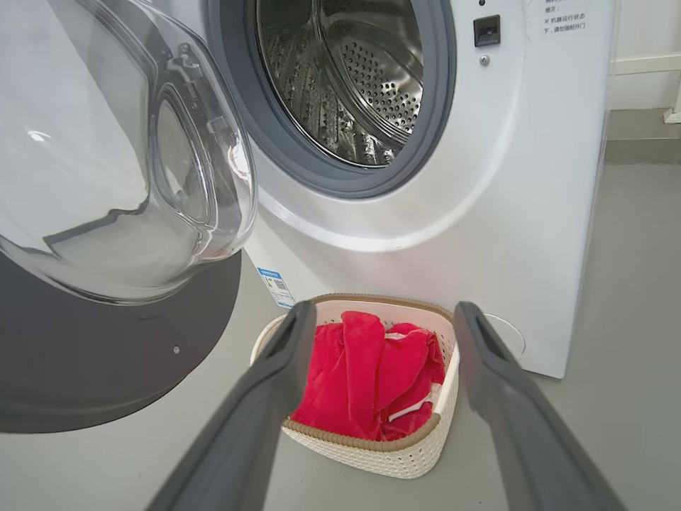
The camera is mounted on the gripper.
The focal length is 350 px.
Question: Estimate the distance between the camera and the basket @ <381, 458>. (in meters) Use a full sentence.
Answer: The camera sees the basket @ <381, 458> at a depth of 0.382 m.

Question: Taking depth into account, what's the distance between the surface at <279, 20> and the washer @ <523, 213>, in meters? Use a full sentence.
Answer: The distance of the surface at <279, 20> from the washer @ <523, 213> is about 0.450 m.

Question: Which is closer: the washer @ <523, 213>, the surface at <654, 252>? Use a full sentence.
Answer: Looking at the washer @ <523, 213> and the surface at <654, 252>, what sits nearer the lens is the washer @ <523, 213>.

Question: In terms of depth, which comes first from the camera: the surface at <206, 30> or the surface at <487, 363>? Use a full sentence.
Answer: The nearer to the camera, of the surface at <206, 30> and the surface at <487, 363>, is the surface at <487, 363>.

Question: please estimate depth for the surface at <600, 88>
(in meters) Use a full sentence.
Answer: The surface at <600, 88> appears at a camera distance of 0.263 m.

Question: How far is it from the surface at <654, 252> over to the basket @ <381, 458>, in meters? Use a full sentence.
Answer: A string stretched from the surface at <654, 252> to the basket @ <381, 458> would measure 0.683 m.

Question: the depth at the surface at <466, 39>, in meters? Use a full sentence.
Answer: The z-distance from the camera to the surface at <466, 39> is 0.318 m.

